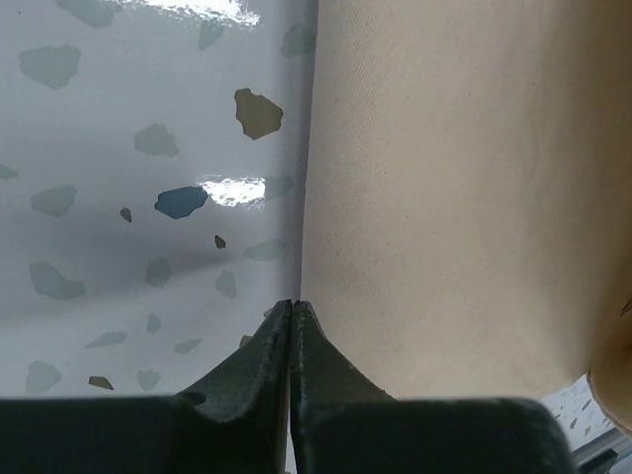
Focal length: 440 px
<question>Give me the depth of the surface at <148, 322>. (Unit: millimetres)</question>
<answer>159 millimetres</answer>
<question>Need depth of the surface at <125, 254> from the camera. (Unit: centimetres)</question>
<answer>14.4 centimetres</answer>
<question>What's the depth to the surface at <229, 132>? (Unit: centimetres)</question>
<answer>14.4 centimetres</answer>
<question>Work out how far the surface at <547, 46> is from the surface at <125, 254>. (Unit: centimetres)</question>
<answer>17.6 centimetres</answer>
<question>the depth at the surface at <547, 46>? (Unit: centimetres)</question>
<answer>16.7 centimetres</answer>
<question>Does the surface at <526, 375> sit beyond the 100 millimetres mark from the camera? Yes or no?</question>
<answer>Yes</answer>
